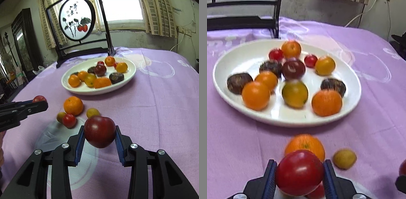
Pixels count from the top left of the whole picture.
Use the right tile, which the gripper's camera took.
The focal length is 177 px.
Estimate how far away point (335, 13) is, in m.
1.002
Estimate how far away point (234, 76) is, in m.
0.259
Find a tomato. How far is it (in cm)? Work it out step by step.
Pixel: (299, 173)
Opposite edges: (275, 173), (323, 173)
Size in the image = 323 − 275 = 48 px
Actual size ≈ 3.1 cm
Depth = focal length × actual size / size in the image = 177 × 3.1 / 48 = 11.4 cm
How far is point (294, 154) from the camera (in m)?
0.114
